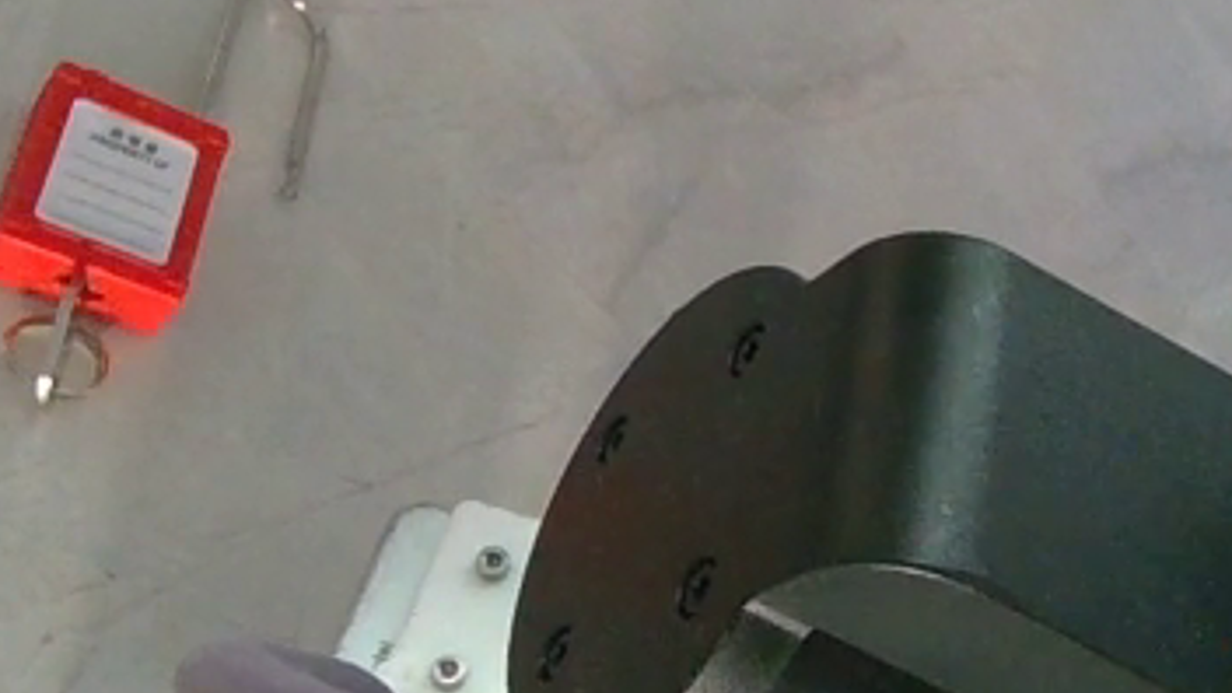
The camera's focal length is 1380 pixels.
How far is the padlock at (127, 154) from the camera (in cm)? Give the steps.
Actual size ≈ 4.4 cm
Edges: (50, 75), (201, 230)
Size in the image = sqrt((201 - 50)^2 + (230 - 75)^2) = 216 px
Depth = focal length * actual size / size in the image = 1380 * 4.4 / 216 = 28.1 cm
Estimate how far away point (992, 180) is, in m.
0.523
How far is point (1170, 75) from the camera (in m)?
0.655
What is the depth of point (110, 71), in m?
0.315
